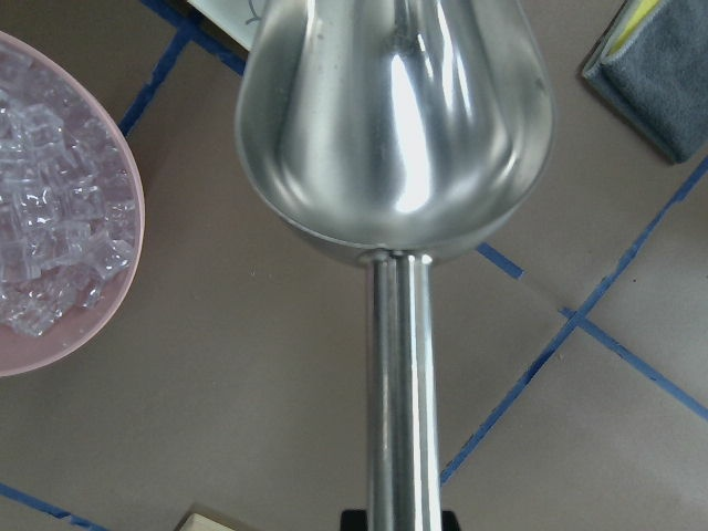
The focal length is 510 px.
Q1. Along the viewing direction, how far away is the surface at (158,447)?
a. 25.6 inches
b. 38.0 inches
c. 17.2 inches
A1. c.

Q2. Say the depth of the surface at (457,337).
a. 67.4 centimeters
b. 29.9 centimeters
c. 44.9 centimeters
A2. c.

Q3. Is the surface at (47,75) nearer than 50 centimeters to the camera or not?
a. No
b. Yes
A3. b.

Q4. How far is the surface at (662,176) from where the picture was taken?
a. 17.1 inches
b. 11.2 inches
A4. a.

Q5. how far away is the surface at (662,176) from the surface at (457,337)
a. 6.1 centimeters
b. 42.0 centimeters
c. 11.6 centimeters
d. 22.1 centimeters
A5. d.

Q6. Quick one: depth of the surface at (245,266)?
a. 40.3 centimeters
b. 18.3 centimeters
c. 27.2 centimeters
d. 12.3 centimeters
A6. a.

